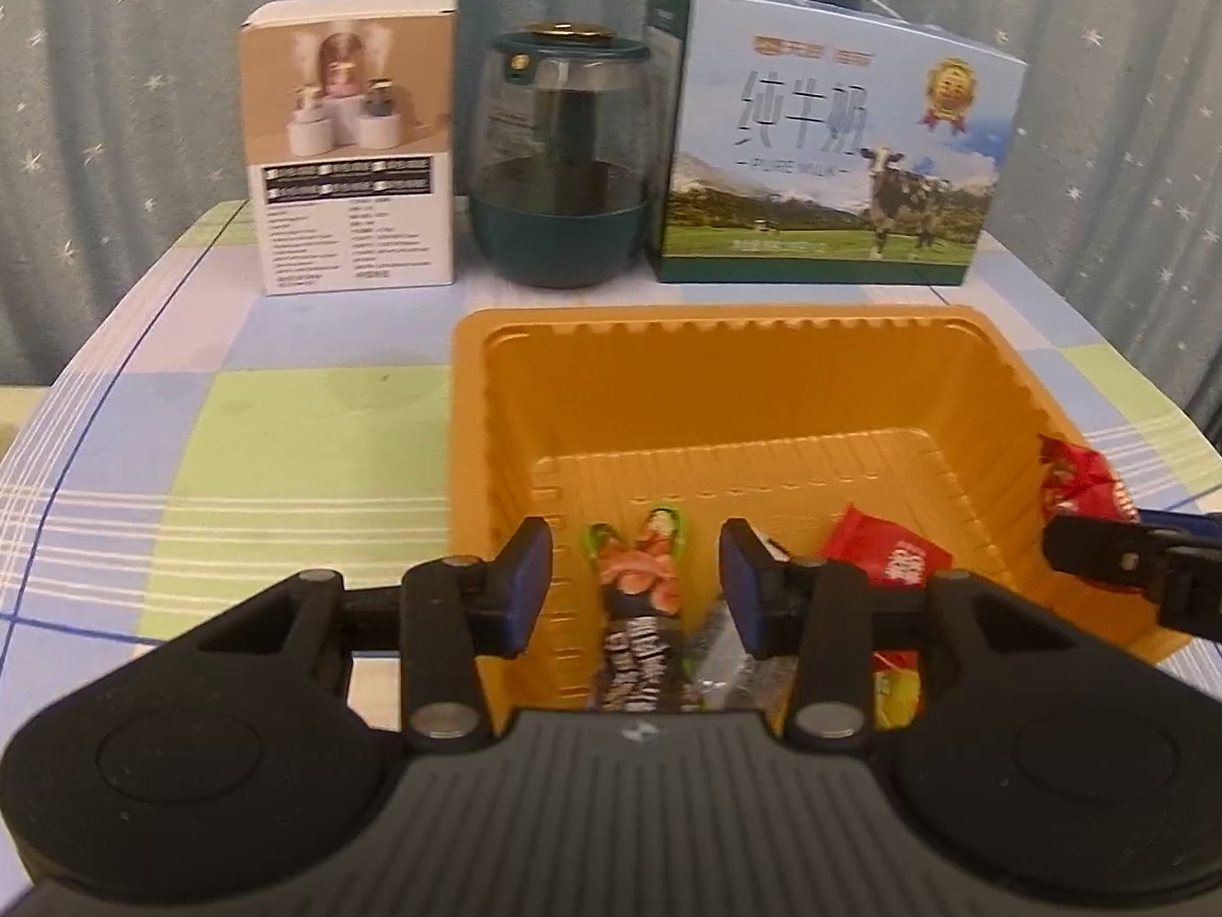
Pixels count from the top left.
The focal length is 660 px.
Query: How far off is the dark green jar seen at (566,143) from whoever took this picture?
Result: 14.7 in.
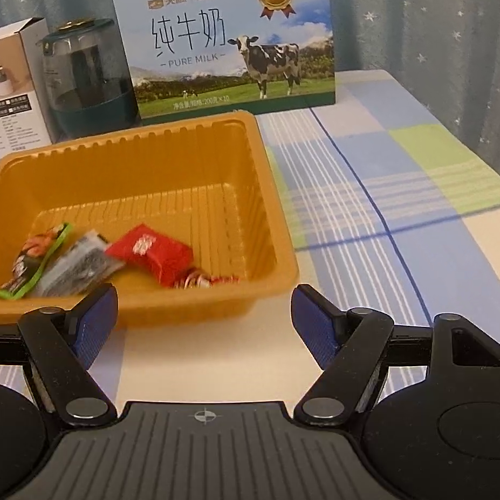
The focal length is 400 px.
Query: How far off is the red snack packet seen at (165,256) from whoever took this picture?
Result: 12.1 in.
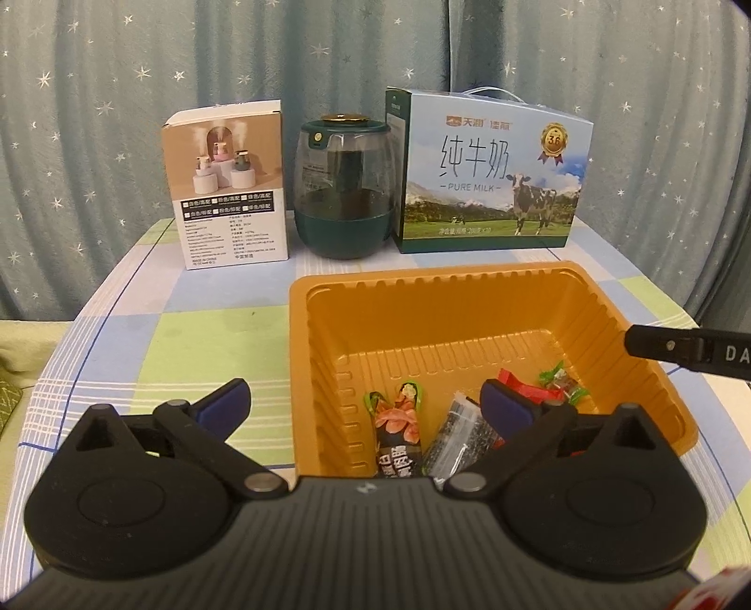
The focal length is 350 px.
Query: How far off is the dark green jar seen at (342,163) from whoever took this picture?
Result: 13.9 in.
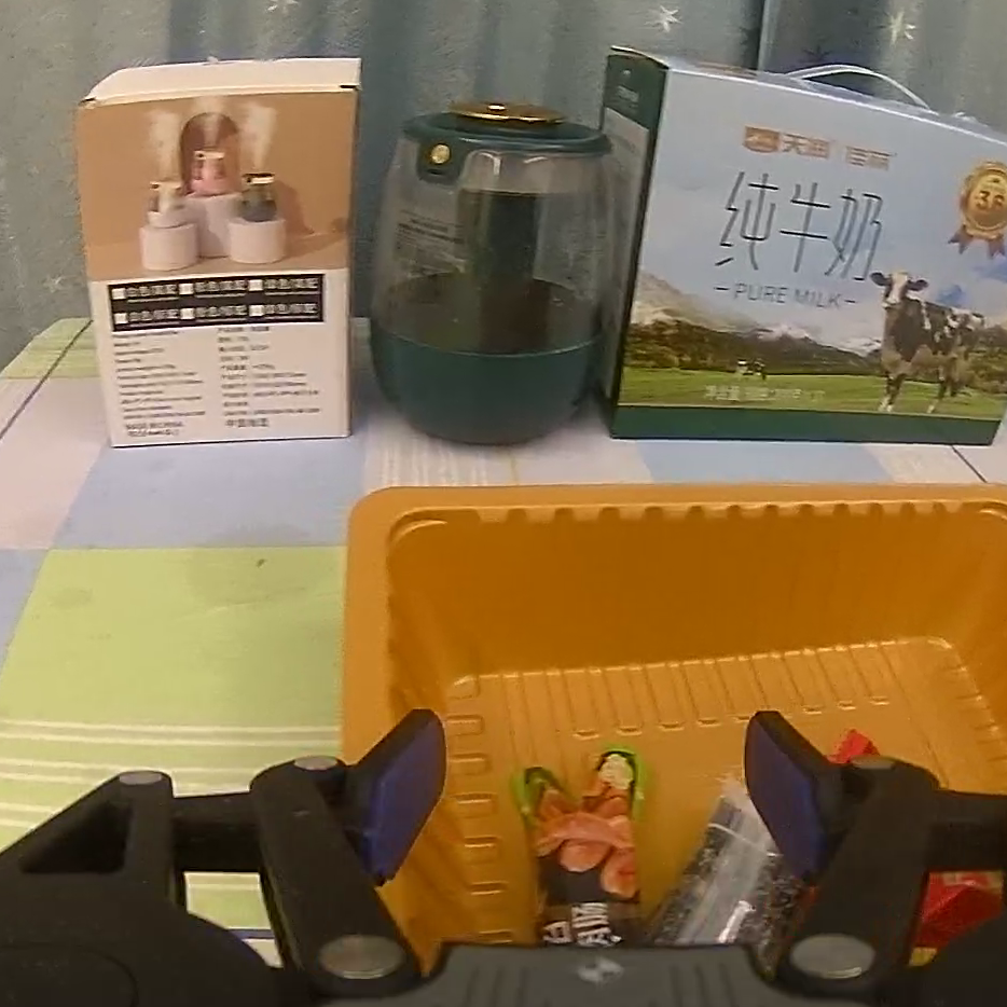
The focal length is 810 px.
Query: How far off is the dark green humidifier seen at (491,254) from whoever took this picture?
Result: 13.7 in.
